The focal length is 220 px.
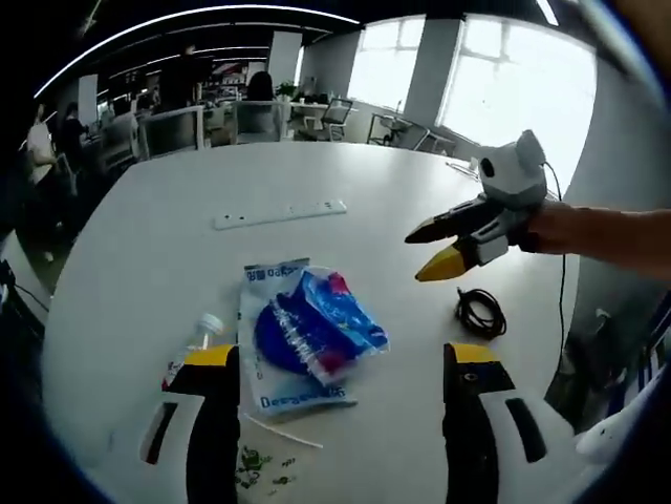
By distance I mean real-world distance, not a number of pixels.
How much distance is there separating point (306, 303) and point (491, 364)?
0.213 meters

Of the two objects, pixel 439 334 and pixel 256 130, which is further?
pixel 256 130

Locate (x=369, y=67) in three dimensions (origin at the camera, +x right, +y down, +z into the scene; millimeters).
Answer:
(502, -3299, 2985)

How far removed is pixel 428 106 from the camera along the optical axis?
2.278m

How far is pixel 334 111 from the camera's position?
265.0 centimetres

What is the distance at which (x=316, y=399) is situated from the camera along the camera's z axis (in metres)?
0.187

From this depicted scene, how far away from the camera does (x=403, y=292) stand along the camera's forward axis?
13.69 inches

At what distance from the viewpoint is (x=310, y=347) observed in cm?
23.1

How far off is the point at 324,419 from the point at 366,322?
0.130 metres

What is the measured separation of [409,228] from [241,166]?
537 millimetres

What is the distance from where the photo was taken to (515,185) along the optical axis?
0.541ft

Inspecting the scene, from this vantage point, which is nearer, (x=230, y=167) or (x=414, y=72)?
(x=230, y=167)

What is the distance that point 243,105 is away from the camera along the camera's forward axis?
1.267 metres

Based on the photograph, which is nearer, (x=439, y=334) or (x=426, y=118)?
(x=439, y=334)

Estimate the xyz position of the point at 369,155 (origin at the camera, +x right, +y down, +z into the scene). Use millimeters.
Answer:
(121, -412, 906)

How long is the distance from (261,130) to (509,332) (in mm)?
1907

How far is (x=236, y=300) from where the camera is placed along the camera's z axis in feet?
0.913

